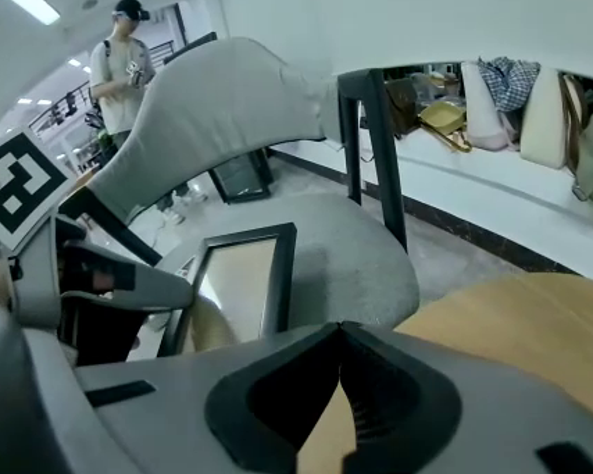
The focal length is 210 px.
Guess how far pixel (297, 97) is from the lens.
351 millimeters
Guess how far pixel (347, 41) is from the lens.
790 millimeters
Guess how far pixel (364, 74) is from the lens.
181 millimeters
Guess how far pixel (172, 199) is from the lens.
1796 millimeters
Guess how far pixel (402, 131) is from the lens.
635 millimeters
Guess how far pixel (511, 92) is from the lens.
267 millimeters
